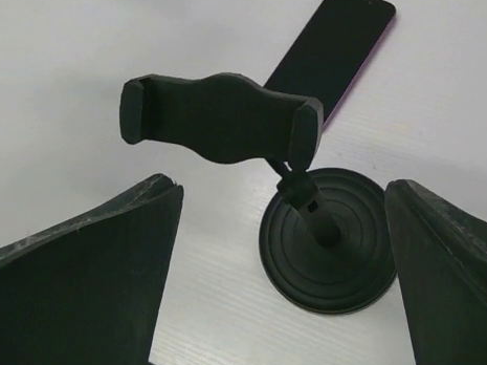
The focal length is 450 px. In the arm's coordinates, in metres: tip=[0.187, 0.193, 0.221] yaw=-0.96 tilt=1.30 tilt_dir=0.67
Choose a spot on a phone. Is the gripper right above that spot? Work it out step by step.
Phone: at (316, 72)
Where the gripper would land: (342, 270)
Offset right in the image ≈ -0.016 m
Offset up in the image ≈ 0.174 m
Image right, in the arm's axes = (cos(yaw), sin(yaw)) = (cos(-0.96), sin(-0.96)) = (0.574, -0.819)
Image up, in the arm's axes = (-sin(yaw), cos(yaw)) = (0.819, 0.574)
Move = offset right × image right + offset up × image up = -0.016 × (0.574, -0.819) + 0.174 × (0.819, 0.574) = (0.133, 0.113) m
New position = tip + move = (0.187, 0.193) + (0.133, 0.113) = (0.320, 0.306) m
Distance to move = √(0.133² + 0.113²) = 0.175 m
Lined up (within 0.02 m)? 0.175 ≥ 0.02, so no
